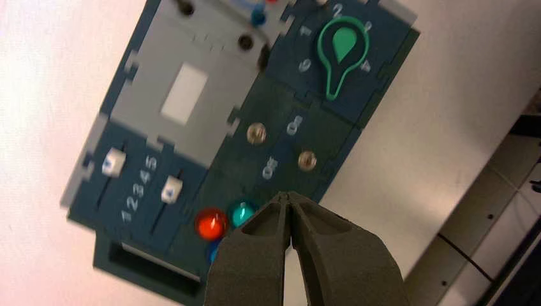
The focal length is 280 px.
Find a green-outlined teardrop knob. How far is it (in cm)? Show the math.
Pixel: (342, 39)
Edges: (321, 61), (366, 52)
Apparent span = √((366 − 321)² + (61 − 52)²) = 46 px
Real span ≈ 3.8 cm
Distance from the camera = focal length × real span / apparent span = 280 × 3.8 / 46 = 23.1 cm
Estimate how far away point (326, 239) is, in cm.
8.7
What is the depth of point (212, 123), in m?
0.251
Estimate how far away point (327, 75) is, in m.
0.225
